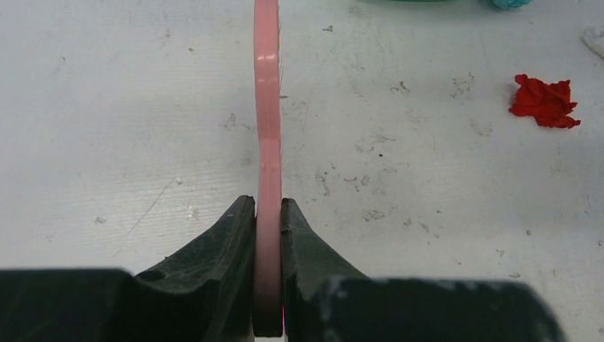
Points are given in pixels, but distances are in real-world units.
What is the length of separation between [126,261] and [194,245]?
0.823 ft

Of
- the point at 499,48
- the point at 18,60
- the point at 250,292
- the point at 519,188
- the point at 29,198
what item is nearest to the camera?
the point at 250,292

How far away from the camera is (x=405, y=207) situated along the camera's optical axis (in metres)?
0.365

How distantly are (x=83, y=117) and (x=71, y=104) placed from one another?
16 millimetres

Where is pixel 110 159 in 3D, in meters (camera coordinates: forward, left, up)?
(0.323, 0.166, 0.010)

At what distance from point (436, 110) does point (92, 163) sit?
1.082 ft

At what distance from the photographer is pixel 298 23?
1.264 feet

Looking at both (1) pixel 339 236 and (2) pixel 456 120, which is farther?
(2) pixel 456 120

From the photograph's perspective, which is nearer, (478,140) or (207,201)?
(207,201)

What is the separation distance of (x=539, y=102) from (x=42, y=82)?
19.08 inches

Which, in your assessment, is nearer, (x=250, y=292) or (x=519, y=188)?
(x=250, y=292)

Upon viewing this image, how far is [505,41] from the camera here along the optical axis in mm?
428

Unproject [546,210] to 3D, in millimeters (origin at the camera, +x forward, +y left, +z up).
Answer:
(392, -242, -39)

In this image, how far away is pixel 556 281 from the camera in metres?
0.377

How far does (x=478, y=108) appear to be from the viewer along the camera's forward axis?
403 mm

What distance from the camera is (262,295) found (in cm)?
11.3

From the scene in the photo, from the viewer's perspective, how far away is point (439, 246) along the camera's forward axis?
36.3cm

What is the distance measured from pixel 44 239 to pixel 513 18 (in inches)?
20.56

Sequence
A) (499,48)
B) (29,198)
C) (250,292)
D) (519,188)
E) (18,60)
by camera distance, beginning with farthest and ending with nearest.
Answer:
(499,48) → (519,188) → (18,60) → (29,198) → (250,292)

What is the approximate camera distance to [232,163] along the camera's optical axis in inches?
13.49

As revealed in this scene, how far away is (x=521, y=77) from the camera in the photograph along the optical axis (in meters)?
0.395

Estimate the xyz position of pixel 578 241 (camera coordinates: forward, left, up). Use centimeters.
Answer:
(39.1, -27.3, -7.0)

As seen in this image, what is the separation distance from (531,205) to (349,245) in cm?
19.3
